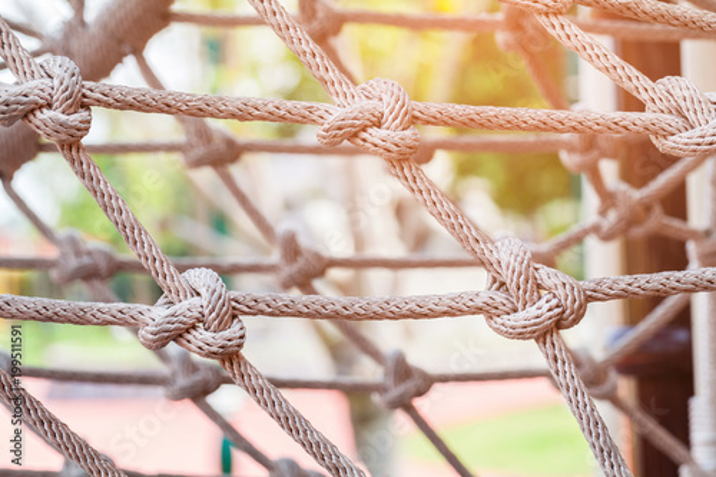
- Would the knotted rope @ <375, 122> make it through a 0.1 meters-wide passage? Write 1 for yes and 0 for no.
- 1
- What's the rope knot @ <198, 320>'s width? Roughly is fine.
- 0.07 meters
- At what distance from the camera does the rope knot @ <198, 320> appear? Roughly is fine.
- 0.83 meters
